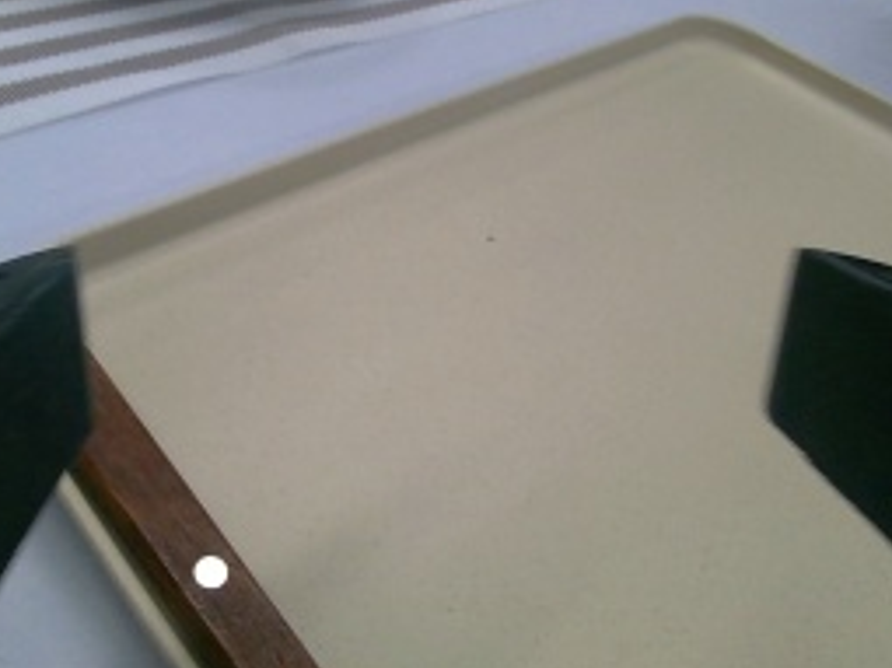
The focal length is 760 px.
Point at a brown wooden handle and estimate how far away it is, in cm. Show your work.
Location: (229, 620)
Endpoints: (143, 572), (211, 523)
Span in pixels = √((211 - 143)² + (572 - 523)²) = 84 px
True span ≈ 1.5 cm
Distance = focal length × true span / span in pixels = 760 × 1.5 / 84 = 13.6 cm
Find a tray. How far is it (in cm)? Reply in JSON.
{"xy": [435, 334], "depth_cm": 20.5}
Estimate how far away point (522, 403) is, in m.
0.19
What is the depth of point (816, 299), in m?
0.09
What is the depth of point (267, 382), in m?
0.18
